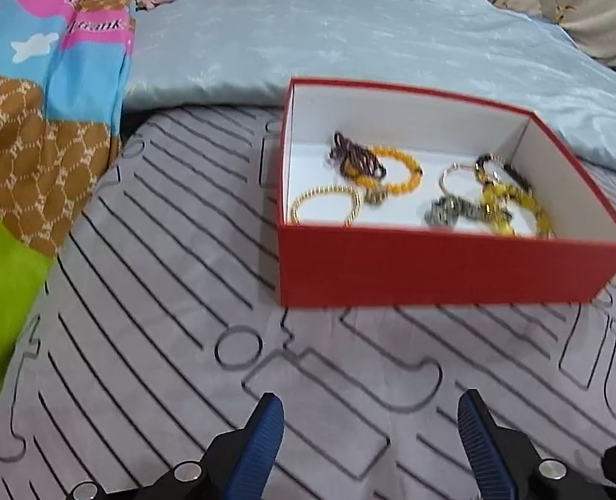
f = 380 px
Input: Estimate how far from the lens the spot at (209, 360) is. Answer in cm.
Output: Approx. 18.9 cm
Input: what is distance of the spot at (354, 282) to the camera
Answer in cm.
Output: Approx. 19.6 cm
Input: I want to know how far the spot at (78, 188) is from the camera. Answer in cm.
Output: Approx. 31.9 cm
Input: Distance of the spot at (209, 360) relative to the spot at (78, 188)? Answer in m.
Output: Approx. 0.251 m
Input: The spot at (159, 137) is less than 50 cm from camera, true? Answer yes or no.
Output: Yes
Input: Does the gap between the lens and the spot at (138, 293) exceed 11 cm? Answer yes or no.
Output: Yes
